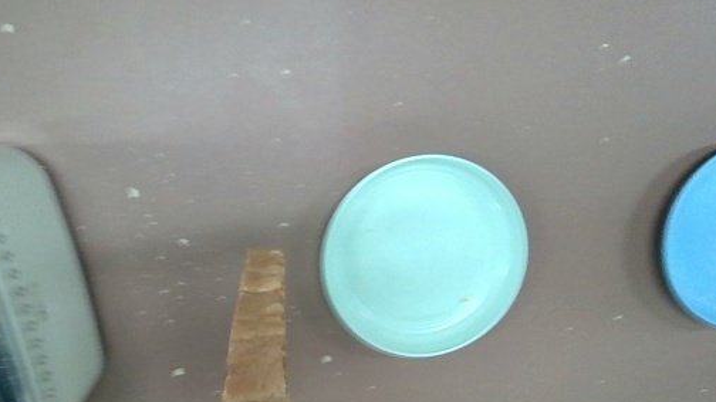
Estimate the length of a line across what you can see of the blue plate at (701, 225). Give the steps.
True size ~ 15.3 cm
Edges: (698, 169), (698, 318)
Size in pixels = 318 - 169 = 149 px
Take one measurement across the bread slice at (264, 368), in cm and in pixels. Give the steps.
True size ~ 1.6 cm
Edges: (227, 366), (284, 370)
Size in pixels = sqrt((284 - 227)**2 + (370 - 366)**2) = 57 px
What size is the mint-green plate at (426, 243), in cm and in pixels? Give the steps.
True size ~ 20.2 cm
Edges: (321, 255), (526, 255)
Size in pixels = 526 - 321 = 205 px
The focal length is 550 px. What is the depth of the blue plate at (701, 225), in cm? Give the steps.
Depth = focal length * true size / size in pixels = 550 * 15.3 / 149 = 56.5 cm
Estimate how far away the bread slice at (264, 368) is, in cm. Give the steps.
Depth = focal length * true size / size in pixels = 550 * 1.6 / 57 = 15.4 cm
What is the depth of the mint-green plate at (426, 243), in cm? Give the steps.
Depth = focal length * true size / size in pixels = 550 * 20.2 / 205 = 54.2 cm
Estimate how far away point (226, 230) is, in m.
0.53
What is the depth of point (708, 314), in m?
0.56
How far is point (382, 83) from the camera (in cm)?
51.1
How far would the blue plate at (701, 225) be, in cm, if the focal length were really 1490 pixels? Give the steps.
Depth = focal length * true size / size in pixels = 1490 * 15.3 / 149 = 153.0 cm
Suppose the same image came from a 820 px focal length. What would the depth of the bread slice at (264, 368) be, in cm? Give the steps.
Depth = focal length * true size / size in pixels = 820 * 1.6 / 57 = 23.0 cm
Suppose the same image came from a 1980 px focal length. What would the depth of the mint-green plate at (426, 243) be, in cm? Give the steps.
Depth = focal length * true size / size in pixels = 1980 * 20.2 / 205 = 195.1 cm
